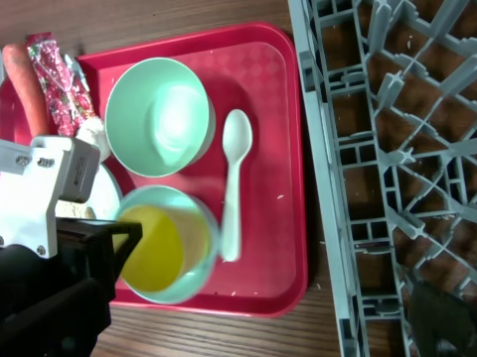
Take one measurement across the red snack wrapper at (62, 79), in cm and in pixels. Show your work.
Actual size ≈ 4.4 cm
Edges: (42, 89), (74, 74)
Size in pixels = √((74 − 42)² + (89 − 74)²) = 35 px
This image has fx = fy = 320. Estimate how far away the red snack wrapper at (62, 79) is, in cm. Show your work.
Distance from the camera = focal length × actual size ÷ size in pixels = 320 × 4.4 ÷ 35 = 40.2 cm
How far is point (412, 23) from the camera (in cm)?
28.5
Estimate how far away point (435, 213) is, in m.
0.28
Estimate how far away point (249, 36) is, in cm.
33.2
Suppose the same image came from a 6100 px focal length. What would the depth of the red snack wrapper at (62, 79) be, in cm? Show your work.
Distance from the camera = focal length × actual size ÷ size in pixels = 6100 × 4.4 ÷ 35 = 766.9 cm
